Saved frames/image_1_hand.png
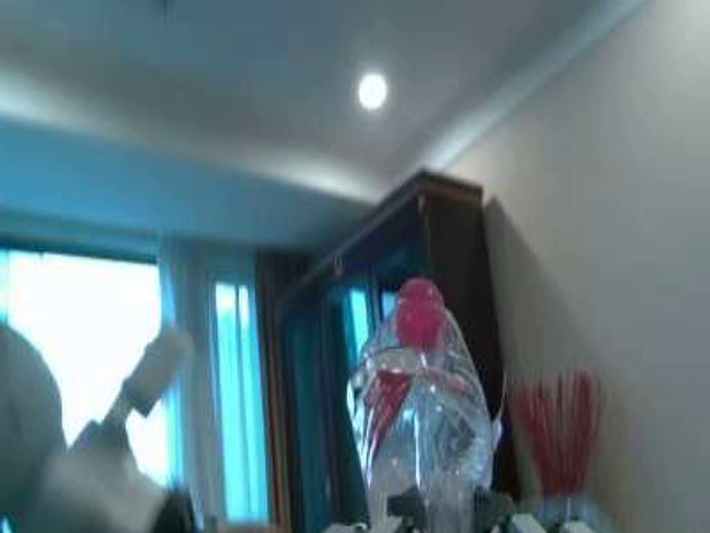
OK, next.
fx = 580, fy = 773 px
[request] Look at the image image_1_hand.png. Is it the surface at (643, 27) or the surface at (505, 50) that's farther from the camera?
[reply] surface at (505, 50)
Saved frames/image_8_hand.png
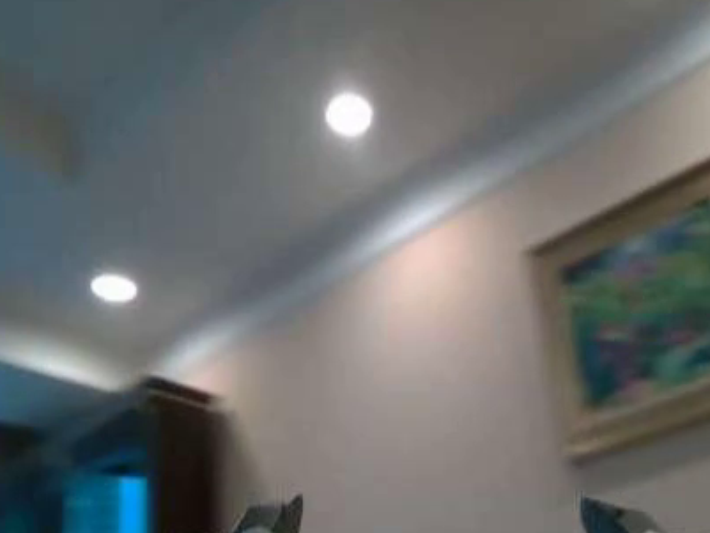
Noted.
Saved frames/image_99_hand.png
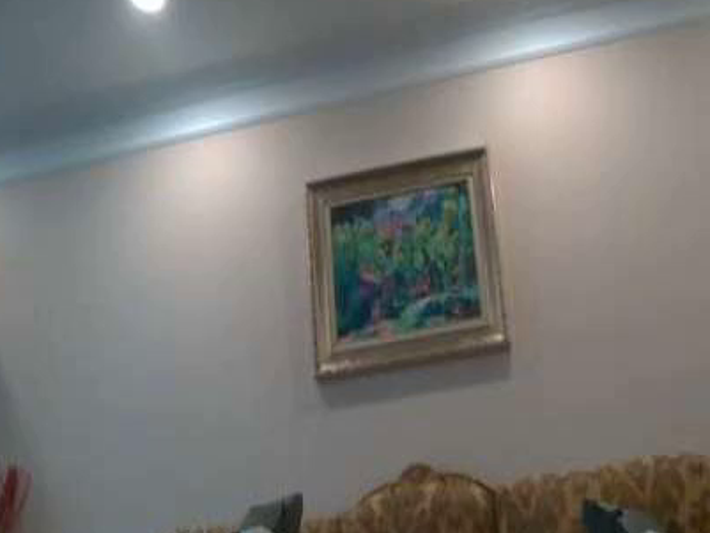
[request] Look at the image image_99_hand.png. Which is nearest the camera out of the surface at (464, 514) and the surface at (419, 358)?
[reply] surface at (464, 514)
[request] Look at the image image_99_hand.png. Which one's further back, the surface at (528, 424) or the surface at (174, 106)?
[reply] surface at (174, 106)
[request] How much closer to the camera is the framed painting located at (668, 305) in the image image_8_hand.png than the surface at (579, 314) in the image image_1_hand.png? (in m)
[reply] 0.53
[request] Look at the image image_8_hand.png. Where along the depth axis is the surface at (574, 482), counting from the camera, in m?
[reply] 1.93
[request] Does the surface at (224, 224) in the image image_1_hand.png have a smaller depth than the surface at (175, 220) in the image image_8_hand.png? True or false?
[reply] False
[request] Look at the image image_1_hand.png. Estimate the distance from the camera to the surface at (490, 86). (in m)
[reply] 2.96
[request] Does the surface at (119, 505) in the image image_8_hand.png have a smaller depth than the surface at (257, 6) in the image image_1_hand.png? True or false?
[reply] False
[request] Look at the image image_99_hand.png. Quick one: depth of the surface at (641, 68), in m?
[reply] 2.39
